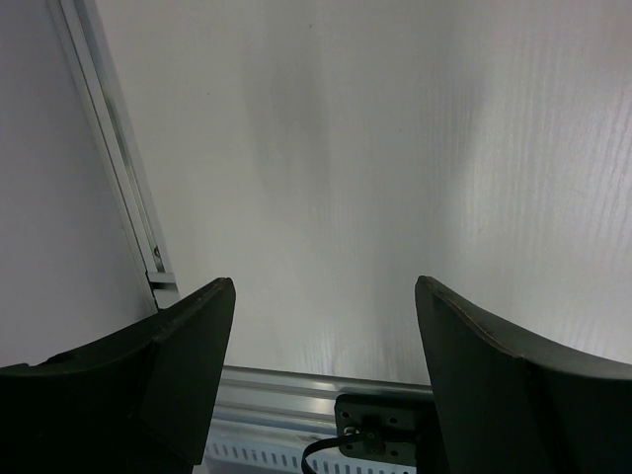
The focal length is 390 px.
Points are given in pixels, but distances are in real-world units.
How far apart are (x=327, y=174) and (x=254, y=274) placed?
0.102m

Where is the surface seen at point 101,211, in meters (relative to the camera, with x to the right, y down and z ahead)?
(-0.185, -0.022, 0.322)

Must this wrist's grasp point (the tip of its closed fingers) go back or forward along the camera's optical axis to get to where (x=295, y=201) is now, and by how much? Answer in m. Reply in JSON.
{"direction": "forward", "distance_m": 0.115}

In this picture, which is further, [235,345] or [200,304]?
[235,345]

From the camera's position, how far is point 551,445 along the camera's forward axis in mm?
62

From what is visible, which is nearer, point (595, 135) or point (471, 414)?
point (471, 414)

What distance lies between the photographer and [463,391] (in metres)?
0.097

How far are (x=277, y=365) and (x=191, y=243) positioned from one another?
130 mm

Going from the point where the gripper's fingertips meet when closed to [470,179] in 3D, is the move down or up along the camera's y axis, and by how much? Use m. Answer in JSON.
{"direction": "up", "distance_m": 0.054}

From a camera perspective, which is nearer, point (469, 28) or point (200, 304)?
point (200, 304)

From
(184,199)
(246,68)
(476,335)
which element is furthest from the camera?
(184,199)

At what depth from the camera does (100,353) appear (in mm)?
77

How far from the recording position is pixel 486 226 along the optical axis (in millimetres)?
240

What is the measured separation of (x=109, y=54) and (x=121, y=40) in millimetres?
17

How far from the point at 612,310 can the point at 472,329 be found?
216mm

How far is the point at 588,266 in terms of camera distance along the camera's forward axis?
0.771 ft

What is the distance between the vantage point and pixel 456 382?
4.02 inches

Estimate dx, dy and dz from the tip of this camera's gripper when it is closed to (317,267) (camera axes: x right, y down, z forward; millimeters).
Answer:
(-4, 2, 134)

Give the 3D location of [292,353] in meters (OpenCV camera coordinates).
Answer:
(-0.024, 0.098, 0.326)

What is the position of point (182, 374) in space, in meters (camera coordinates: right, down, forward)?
(-0.035, 0.035, 0.097)

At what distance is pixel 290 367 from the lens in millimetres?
334

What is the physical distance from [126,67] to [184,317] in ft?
0.728

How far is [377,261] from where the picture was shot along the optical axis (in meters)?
0.269

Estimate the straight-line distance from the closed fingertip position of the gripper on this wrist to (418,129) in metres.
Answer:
0.125

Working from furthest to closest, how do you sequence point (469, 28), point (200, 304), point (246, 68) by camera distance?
point (246, 68), point (469, 28), point (200, 304)

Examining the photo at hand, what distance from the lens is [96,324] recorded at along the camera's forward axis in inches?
13.49

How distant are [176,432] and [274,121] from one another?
0.193 metres
